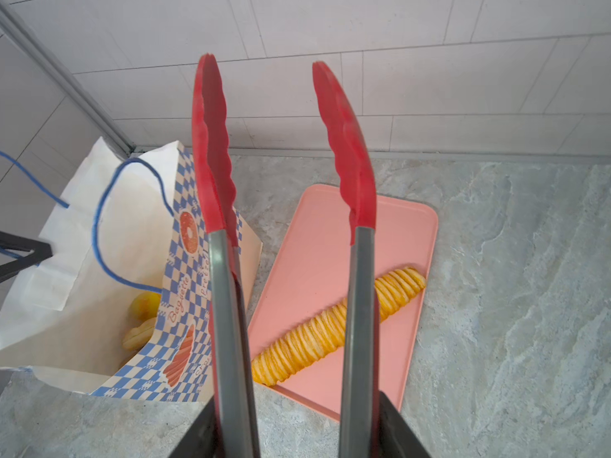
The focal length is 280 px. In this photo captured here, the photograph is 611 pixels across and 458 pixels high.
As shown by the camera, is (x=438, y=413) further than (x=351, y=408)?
Yes

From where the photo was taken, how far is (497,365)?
0.408 m

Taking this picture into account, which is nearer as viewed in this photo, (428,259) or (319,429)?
(319,429)

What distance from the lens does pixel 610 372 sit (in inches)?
15.03

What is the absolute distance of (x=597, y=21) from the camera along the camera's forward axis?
0.392 m

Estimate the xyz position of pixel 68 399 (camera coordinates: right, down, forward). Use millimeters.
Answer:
(-449, 301, 505)

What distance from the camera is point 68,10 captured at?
52.3 cm

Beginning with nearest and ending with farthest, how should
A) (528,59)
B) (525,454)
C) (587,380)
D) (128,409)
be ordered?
(525,454)
(587,380)
(528,59)
(128,409)

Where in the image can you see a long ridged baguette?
(339, 323)

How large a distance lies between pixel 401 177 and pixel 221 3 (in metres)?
0.425

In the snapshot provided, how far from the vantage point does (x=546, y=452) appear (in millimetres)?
356

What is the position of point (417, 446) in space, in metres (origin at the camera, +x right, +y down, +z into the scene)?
(0.028, 0.051, 0.068)

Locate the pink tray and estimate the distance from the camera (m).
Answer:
(314, 255), 0.536 m

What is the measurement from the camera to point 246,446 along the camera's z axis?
0.070 metres

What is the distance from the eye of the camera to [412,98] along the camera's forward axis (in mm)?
533

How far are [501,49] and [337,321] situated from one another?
457mm

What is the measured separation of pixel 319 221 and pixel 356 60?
0.892 ft

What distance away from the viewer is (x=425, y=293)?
0.473 meters

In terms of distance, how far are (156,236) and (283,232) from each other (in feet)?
0.761
